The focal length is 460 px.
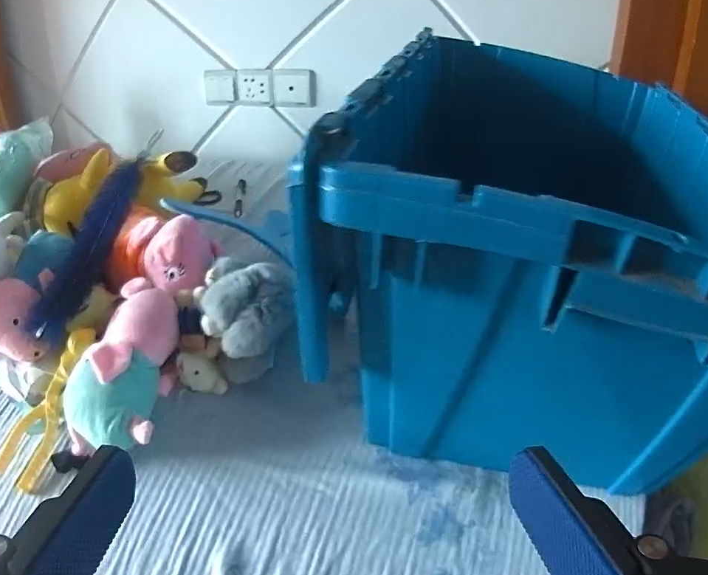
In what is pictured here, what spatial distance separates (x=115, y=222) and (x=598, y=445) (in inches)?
22.55

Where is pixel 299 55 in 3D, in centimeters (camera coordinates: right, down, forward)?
(-10.4, -47.2, 84.8)

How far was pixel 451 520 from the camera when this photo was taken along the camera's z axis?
0.35 m

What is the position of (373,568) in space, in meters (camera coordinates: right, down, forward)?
(0.018, 0.220, 0.314)

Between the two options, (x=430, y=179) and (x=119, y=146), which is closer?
(x=430, y=179)

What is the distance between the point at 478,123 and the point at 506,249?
21.22 inches

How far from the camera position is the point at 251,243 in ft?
2.04

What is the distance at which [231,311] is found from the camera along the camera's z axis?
0.41 m

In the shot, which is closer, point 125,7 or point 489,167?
point 489,167

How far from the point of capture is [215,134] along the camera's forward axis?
39.32 inches

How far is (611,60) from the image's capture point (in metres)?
0.67

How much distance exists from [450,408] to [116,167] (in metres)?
0.55

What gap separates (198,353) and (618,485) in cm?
42.5

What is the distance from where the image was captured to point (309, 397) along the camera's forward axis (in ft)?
1.46

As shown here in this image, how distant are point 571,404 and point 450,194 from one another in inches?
7.25

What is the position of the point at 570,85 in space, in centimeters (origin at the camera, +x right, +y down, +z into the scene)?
(32.9, -30.9, 59.6)

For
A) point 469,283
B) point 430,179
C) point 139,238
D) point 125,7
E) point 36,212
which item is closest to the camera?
point 430,179

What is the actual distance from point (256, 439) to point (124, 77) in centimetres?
96.8

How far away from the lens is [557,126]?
2.087ft

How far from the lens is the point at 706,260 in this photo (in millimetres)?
179

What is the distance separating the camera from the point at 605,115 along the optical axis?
0.60 metres

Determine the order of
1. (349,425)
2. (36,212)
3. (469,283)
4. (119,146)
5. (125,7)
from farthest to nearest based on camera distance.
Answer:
1. (119,146)
2. (125,7)
3. (36,212)
4. (349,425)
5. (469,283)

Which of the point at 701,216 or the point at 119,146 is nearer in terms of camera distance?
the point at 701,216
